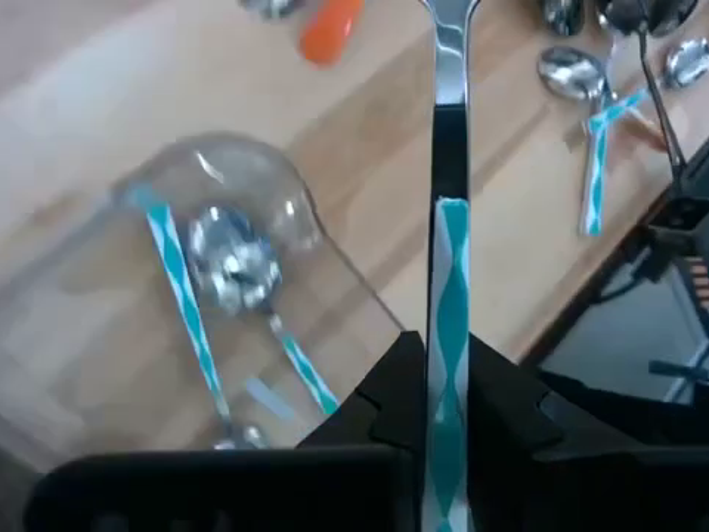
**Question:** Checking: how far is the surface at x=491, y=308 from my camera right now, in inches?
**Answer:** 13.7in.

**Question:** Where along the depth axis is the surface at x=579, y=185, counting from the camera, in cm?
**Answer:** 36.5cm.

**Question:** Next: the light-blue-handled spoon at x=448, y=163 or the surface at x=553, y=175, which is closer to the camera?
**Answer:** The light-blue-handled spoon at x=448, y=163.

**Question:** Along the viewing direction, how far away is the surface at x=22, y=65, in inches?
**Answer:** 8.7in.

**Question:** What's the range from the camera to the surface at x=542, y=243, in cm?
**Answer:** 35.9cm.

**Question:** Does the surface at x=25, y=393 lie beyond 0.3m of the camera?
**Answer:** No.

